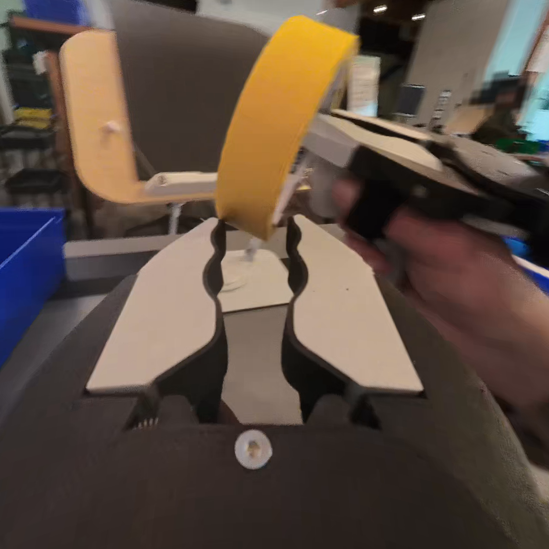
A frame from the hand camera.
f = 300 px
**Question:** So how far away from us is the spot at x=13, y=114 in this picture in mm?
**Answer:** 2823 mm

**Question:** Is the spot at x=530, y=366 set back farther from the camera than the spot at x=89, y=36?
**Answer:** No

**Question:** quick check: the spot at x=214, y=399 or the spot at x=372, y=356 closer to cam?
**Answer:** The spot at x=372, y=356

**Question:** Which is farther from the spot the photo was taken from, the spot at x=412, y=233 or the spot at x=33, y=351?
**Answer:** The spot at x=33, y=351

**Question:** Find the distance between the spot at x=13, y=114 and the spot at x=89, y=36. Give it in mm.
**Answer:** 3878 mm

